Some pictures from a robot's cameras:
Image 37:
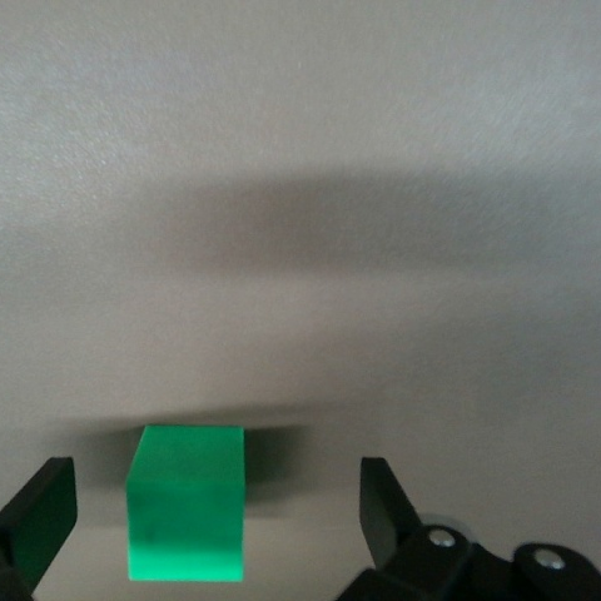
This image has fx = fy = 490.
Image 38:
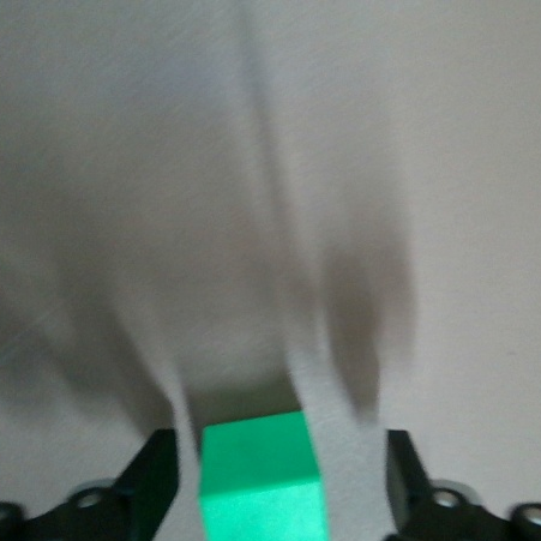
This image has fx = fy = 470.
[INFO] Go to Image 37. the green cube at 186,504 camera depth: 13.2 cm
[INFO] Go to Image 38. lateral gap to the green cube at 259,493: left 0.4 cm
